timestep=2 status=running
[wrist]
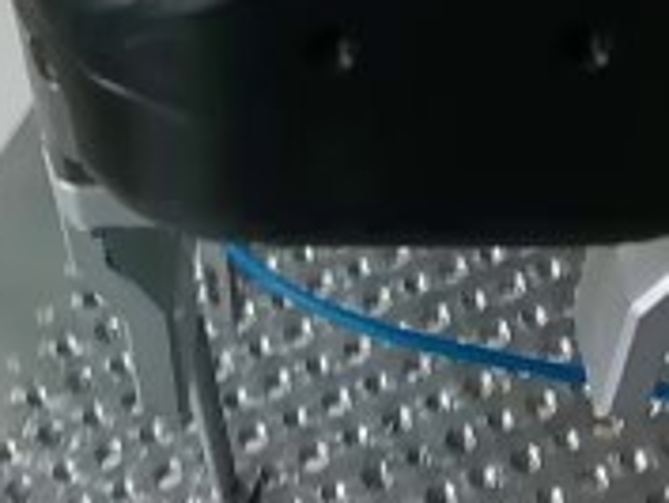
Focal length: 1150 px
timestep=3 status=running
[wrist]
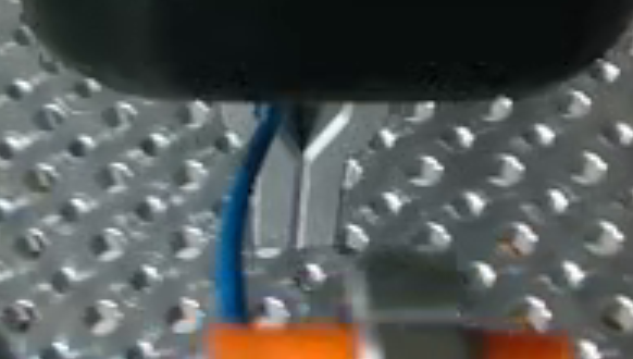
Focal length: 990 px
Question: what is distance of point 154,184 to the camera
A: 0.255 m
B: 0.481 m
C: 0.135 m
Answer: A

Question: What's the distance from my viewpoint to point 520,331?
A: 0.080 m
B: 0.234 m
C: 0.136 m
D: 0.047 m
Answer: B

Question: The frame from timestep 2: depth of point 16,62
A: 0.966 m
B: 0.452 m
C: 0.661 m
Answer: B

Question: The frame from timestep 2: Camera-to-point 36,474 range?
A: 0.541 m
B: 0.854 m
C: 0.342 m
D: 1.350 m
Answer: C

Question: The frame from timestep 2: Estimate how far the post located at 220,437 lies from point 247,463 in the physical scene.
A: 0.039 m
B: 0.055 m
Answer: A

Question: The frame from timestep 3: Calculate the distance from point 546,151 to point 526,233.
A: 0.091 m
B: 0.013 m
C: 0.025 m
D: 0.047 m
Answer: C

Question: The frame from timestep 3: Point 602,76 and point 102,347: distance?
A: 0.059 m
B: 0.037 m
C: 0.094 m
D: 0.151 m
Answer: D

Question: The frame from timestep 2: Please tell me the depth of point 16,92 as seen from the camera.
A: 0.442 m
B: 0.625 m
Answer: A

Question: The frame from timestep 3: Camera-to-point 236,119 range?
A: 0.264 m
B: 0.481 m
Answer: A

